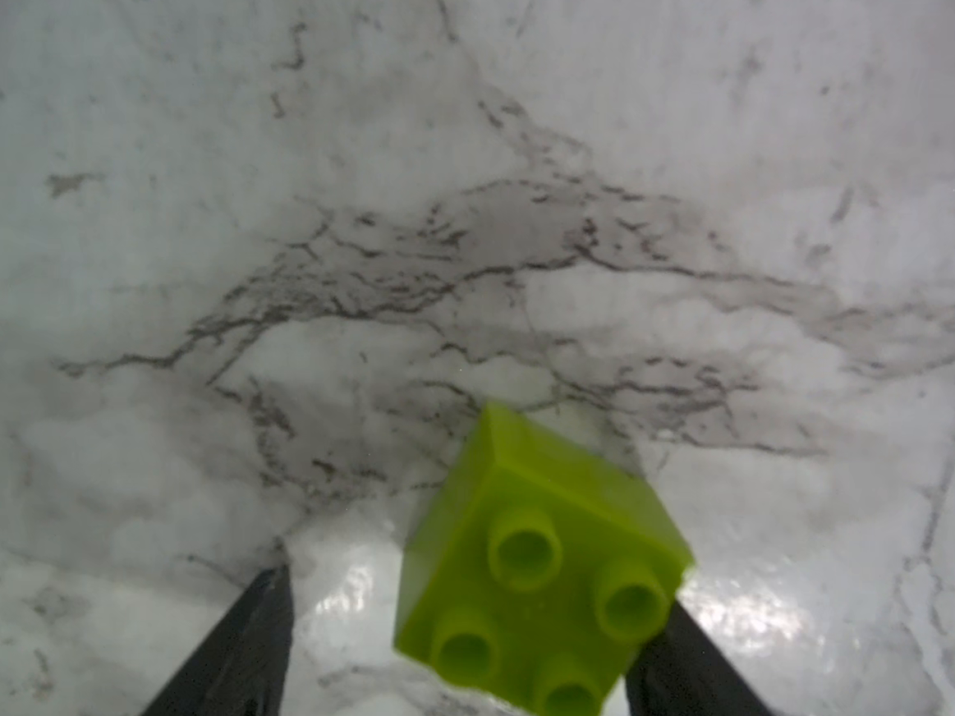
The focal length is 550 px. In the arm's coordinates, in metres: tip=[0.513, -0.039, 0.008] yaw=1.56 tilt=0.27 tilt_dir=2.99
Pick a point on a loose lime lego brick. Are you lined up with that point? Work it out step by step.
Loose lime lego brick: at (538, 565)
Spot straight below the gripper: (446, 593)
Offset right in the image ≈ 0.010 m
Offset up in the image ≈ 0.023 m
Image right, in the arm's axes = (cos(yaw), sin(yaw)) = (cos(1.56), sin(1.56)) = (0.011, 1.000)
Image up, in the arm's axes = (-sin(yaw), cos(yaw)) = (-1.000, 0.011)
Move = offset right × image right + offset up × image up = 0.010 × (0.011, 1.000) + 0.023 × (-1.000, 0.011) = (-0.023, 0.010) m
New position = tip + move = (0.513, -0.039) + (-0.023, 0.010) = (0.490, -0.029) m
Distance to move = √((-0.023)² + 0.010²) = 0.025 m
Lined up (within 0.02 m)? 0.025 ≥ 0.02, so no
